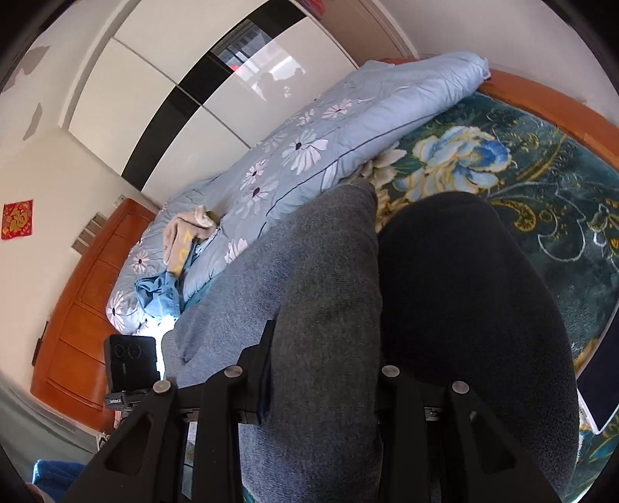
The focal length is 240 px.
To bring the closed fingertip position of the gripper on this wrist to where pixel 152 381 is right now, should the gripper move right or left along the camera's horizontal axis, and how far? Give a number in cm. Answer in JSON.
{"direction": "left", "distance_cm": 22.8}

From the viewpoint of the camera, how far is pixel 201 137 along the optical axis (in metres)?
1.545

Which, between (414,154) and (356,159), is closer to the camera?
(414,154)

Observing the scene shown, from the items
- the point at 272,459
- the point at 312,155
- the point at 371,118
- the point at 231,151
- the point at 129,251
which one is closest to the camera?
the point at 272,459

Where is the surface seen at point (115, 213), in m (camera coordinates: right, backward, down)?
(-1.571, -1.426, -0.427)

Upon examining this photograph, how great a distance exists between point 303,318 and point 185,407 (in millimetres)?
56

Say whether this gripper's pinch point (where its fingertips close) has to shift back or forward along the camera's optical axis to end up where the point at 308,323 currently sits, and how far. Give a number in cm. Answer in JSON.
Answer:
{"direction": "back", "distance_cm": 4.1}

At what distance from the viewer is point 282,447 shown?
2.53 inches

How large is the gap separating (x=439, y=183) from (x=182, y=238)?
803mm

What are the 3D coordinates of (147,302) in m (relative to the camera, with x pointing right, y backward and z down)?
(-0.668, -0.813, 0.150)

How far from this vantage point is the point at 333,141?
46.4 centimetres

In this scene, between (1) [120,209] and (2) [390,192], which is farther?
(1) [120,209]

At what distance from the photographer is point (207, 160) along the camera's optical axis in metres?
1.702

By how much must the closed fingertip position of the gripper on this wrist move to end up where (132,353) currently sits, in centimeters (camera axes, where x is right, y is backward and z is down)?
(-24.6, -11.8, 8.5)

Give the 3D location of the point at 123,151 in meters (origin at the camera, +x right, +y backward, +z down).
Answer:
(-1.686, -1.475, -1.048)

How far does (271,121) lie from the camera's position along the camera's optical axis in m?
1.531

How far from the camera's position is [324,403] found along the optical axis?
6.9 cm

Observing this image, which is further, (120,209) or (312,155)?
(120,209)

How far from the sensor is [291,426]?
6.7 centimetres

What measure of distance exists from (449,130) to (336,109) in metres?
0.540

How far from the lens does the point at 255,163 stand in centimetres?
107.8

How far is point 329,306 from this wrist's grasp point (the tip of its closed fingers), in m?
0.044

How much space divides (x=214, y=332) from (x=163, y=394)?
0.089m

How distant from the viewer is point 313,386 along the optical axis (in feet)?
0.239

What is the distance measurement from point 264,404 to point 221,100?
1.909 metres

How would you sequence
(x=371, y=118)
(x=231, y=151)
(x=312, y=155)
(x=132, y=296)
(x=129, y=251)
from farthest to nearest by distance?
(x=231, y=151) > (x=129, y=251) > (x=132, y=296) > (x=312, y=155) > (x=371, y=118)
